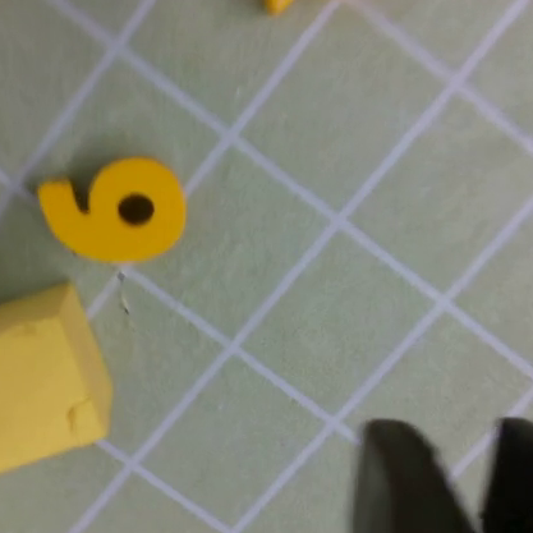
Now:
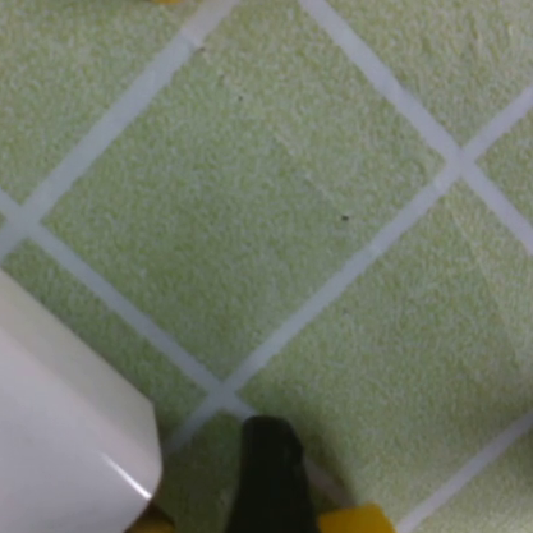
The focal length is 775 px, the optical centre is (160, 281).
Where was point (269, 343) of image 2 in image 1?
[33, 152]
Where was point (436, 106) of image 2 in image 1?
[96, 12]
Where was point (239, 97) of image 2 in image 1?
out of view
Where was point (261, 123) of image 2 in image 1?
[5, 29]
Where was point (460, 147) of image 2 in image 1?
[114, 33]
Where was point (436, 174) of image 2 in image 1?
[104, 49]
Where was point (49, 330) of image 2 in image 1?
out of view
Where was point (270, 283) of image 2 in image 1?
[27, 117]
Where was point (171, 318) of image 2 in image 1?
out of view
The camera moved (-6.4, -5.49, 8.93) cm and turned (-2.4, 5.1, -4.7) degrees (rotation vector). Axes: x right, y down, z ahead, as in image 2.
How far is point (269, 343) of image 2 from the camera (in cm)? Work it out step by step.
In image 1: (33, 152)
Lens distortion: small
With the camera's turn undone = (33, 152) rotated by (2.4, -5.1, 4.7) degrees = (-28, 103)
Disparity in x = -28 - 269 = -297 px
Pixels from centre = -28 - 160 = -188 px
Depth = (focal length × move right - pixels from centre × move ahead) / disparity = (775 × (-6.4) - (-188) × 8.93) / (-297) = (-4960 - (-1678.84)) / (-297) = -3281.16 / (-297) = 11.0 cm
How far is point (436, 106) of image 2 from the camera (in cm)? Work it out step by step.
In image 1: (96, 12)
Lens distortion: small
With the camera's turn undone = (96, 12) rotated by (2.4, -5.1, 4.7) degrees = (49, -35)
Disparity in x = 49 - 436 = -387 px
Pixels from centre = 49 - 160 = -111 px
Depth = (focal length × move right - pixels from centre × move ahead) / disparity = (775 × (-6.4) - (-111) × 8.93) / (-387) = (-4960 - (-991.23)) / (-387) = -3968.77 / (-387) = 10.3 cm
